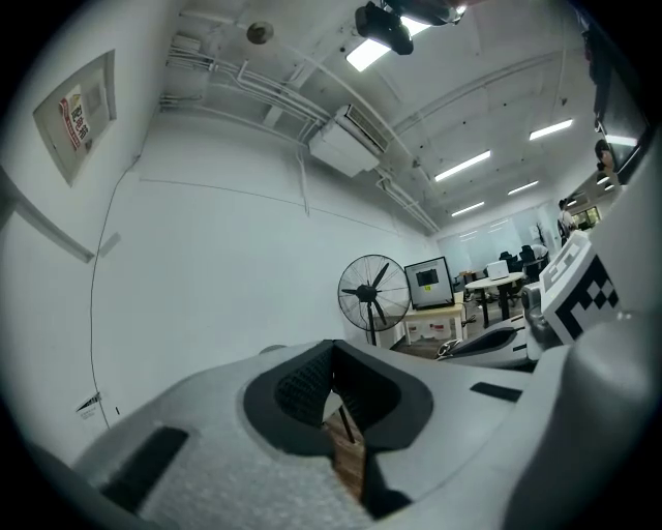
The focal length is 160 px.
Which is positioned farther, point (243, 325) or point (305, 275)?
point (305, 275)

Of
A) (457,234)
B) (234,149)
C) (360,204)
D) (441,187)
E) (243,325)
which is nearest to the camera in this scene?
(243,325)

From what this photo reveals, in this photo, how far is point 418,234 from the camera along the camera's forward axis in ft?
17.09

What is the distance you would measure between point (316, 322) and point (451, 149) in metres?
4.66

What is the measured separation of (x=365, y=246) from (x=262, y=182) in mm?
1733

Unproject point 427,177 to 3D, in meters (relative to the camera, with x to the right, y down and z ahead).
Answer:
(2.127, -1.928, 2.889)

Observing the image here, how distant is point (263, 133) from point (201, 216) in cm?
157.4

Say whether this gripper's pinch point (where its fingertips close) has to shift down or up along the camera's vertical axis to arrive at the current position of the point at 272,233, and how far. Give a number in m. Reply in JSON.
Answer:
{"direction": "up", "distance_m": 0.349}

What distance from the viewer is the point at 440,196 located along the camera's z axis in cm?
497.8

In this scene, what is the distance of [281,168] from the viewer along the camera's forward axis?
1.73 m

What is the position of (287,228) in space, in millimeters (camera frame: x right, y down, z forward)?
(-465, -372, 1559)

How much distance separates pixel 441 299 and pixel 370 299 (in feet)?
2.34

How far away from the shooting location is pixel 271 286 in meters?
1.28

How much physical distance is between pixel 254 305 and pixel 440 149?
465.7cm

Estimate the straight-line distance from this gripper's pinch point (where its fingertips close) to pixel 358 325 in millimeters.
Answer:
1630

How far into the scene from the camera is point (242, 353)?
0.96m

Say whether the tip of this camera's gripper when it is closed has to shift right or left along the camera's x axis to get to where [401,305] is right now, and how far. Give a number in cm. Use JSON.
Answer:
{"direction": "right", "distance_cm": 64.4}

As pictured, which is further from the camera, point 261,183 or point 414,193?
point 414,193

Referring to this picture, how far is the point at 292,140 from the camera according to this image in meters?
1.75

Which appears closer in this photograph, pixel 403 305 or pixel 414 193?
pixel 403 305

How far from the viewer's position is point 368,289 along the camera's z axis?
1388 millimetres

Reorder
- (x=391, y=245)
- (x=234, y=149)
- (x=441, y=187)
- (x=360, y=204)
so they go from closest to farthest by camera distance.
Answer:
(x=234, y=149)
(x=360, y=204)
(x=391, y=245)
(x=441, y=187)

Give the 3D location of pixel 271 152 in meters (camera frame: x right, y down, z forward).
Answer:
(-0.778, -1.438, 1.686)

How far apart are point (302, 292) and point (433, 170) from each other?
15.017ft

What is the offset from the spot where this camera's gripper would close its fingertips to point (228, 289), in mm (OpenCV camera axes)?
(-787, 136, 928)

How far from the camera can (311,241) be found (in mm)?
1740

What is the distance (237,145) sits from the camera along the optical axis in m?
1.37
